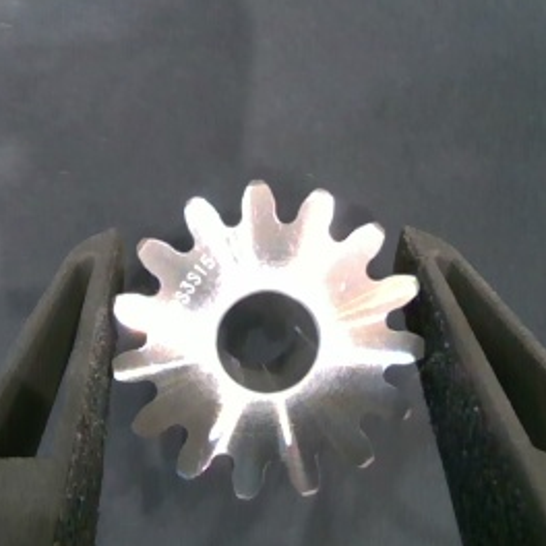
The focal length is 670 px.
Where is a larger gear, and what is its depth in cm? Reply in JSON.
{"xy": [234, 367], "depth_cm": 11.4}
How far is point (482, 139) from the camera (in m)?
0.147
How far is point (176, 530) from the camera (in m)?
0.170
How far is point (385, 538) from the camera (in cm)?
18.0
